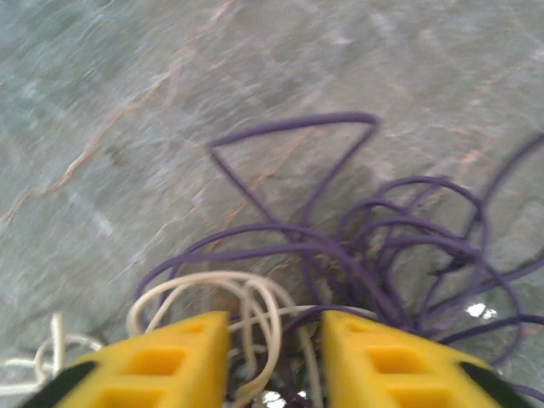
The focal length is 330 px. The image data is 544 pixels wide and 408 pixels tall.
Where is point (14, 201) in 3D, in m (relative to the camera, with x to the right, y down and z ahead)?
(-0.092, 0.000, 0.116)

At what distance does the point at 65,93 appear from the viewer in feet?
0.371

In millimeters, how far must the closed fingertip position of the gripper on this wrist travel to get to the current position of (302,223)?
31

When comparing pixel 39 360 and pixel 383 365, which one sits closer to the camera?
pixel 383 365

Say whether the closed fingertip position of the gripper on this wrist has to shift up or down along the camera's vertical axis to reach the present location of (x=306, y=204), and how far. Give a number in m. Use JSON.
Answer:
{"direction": "up", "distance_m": 0.034}

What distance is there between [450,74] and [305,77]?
0.042 m

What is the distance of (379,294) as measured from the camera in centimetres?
9.6

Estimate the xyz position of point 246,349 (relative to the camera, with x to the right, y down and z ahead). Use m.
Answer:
(-0.009, 0.045, 0.101)

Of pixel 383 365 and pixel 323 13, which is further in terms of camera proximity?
pixel 323 13

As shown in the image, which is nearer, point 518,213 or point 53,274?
point 518,213

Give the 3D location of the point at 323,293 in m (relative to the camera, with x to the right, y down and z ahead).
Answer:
(0.014, 0.028, 0.100)

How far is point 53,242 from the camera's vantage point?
4.47 inches

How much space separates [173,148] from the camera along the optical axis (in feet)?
0.353

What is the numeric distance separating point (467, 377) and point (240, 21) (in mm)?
109

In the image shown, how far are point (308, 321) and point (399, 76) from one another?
78 mm

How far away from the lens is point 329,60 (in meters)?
0.101

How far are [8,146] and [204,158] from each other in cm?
7.2

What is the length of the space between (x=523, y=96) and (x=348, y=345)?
0.278ft

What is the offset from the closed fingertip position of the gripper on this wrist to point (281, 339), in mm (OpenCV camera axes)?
(2, 6, 6)

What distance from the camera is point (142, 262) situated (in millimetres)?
109

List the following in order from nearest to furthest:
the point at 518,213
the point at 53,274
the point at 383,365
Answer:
the point at 383,365 → the point at 518,213 → the point at 53,274

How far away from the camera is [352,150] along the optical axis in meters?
0.100

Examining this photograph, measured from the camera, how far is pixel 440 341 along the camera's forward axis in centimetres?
9.6

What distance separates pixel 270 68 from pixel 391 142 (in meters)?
0.043

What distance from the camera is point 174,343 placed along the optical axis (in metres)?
0.071

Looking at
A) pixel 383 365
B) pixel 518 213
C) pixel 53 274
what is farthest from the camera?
pixel 53 274

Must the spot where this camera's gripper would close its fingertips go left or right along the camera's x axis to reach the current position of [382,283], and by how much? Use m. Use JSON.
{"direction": "right", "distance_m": 0.031}
